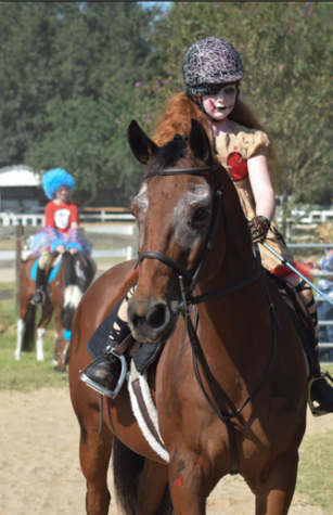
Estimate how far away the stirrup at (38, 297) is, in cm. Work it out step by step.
Edges: (40, 287), (40, 305)
True span ≈ 26.7 cm
Span in pixels = 305 − 287 = 18 px
Focal length ≈ 1220 px
Depth = focal length × true span / span in pixels = 1220 × 26.7 / 18 = 1809.7 cm
